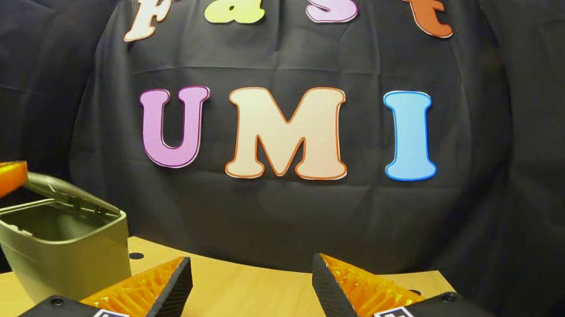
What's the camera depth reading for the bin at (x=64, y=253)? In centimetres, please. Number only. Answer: 20.1
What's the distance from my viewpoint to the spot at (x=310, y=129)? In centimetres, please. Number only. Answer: 74.8
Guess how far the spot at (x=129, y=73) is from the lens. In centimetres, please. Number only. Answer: 84.5
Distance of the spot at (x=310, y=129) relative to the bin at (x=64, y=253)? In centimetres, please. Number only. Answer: 68.7
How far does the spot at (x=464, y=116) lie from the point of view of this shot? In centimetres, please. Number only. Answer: 68.7
